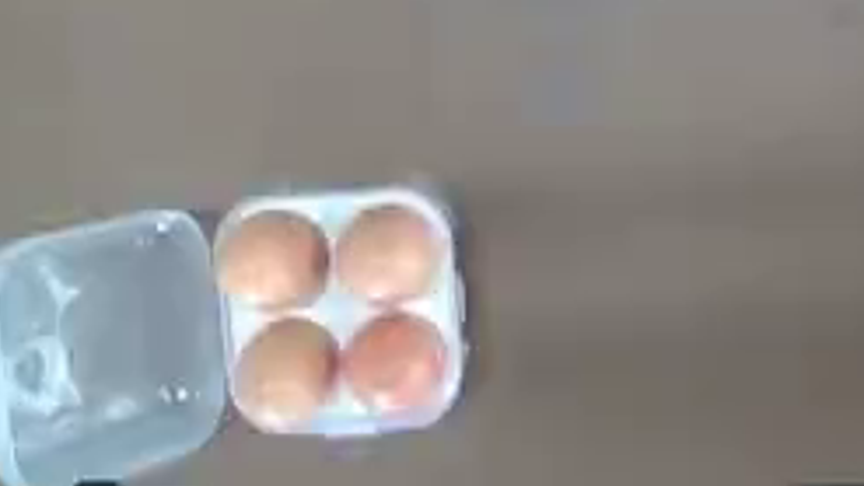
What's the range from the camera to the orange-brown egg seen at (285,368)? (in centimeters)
The distance between the camera and the orange-brown egg seen at (285,368) comes out to 55.8 cm.
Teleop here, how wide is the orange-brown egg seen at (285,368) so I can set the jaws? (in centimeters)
Edge to edge, the orange-brown egg seen at (285,368) spans 4.6 cm.
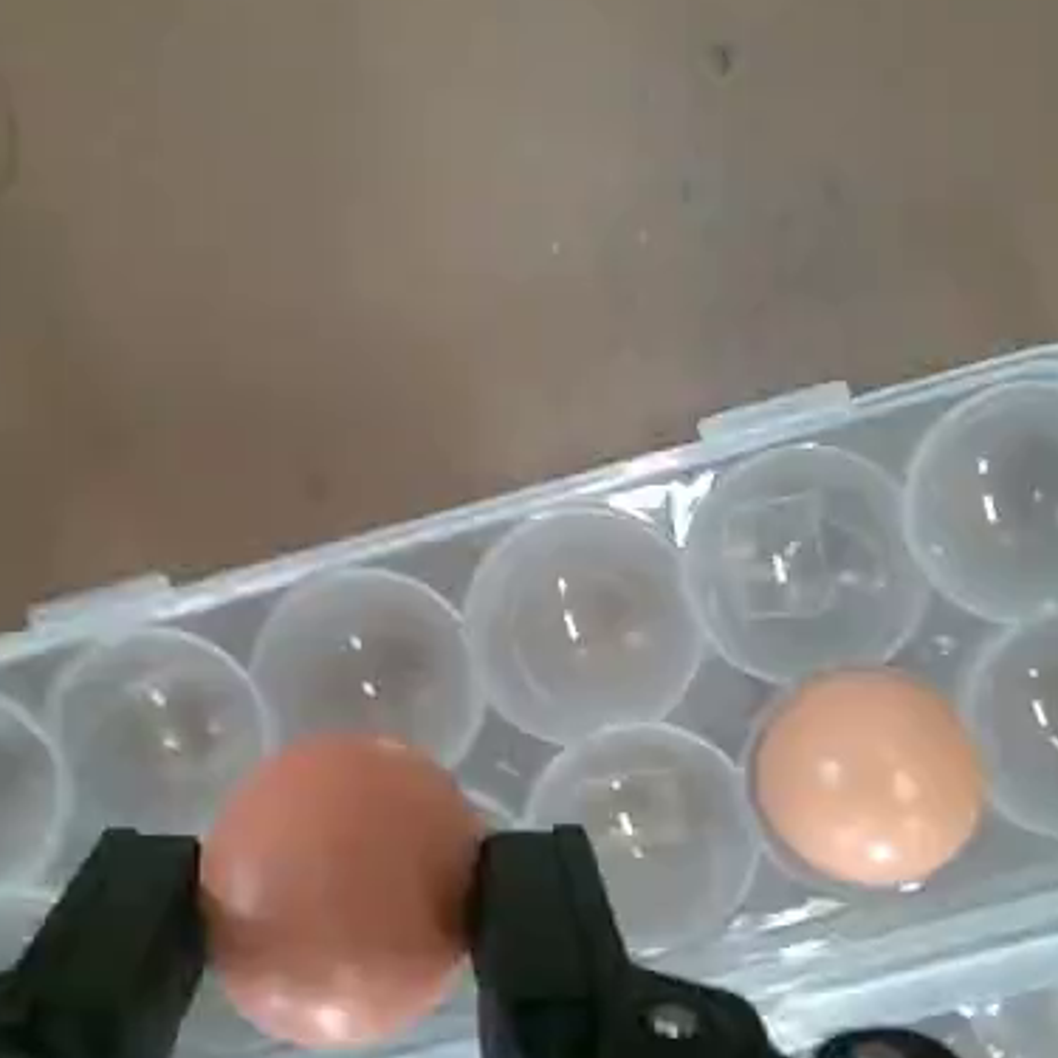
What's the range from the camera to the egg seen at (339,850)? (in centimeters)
The distance between the camera and the egg seen at (339,850) comes out to 12.4 cm.
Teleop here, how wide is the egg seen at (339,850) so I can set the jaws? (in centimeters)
Edge to edge, the egg seen at (339,850) spans 3.1 cm.
